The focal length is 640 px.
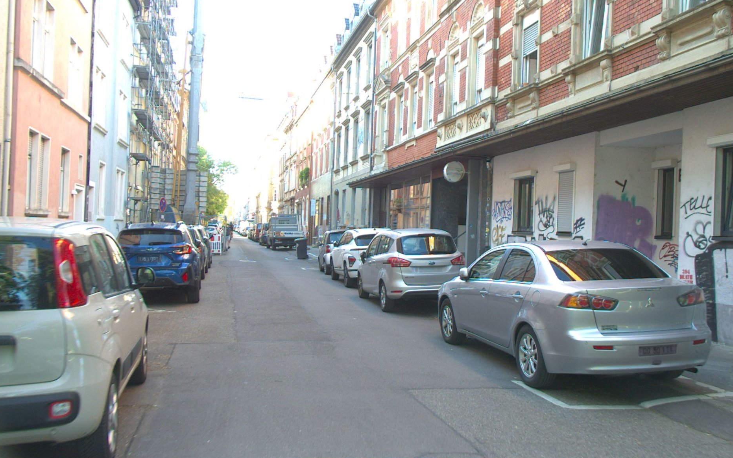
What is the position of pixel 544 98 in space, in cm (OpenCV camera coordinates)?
(414, -290, 1468)

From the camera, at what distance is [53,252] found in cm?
376

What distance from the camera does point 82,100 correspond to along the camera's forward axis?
21.9m

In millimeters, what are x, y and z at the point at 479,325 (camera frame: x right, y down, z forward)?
(1461, 1191, 8185)

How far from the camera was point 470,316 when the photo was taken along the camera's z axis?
8.53 metres

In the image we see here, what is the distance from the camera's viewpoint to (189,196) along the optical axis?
115ft

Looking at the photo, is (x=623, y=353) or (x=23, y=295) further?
(x=623, y=353)

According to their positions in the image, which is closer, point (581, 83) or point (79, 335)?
point (79, 335)

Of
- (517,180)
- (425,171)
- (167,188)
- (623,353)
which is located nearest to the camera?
(623,353)

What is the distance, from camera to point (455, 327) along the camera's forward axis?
9089 millimetres

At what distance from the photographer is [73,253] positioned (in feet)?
12.7

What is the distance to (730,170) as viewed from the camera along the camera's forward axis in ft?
30.6

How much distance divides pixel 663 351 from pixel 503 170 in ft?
36.4

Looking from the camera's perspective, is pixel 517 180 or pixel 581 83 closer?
pixel 581 83

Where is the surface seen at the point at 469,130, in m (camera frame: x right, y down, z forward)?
(3.11, -2.82, 19.06)

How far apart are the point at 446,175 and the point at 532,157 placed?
3.12 meters

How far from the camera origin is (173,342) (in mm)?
8583

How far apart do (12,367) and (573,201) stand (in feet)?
38.5

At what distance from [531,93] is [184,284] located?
357 inches

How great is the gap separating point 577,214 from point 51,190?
14035 millimetres

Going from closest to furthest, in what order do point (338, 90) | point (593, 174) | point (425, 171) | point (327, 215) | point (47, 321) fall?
1. point (47, 321)
2. point (593, 174)
3. point (425, 171)
4. point (338, 90)
5. point (327, 215)

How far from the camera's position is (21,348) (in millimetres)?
3510

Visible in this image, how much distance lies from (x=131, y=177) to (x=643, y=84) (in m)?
28.2
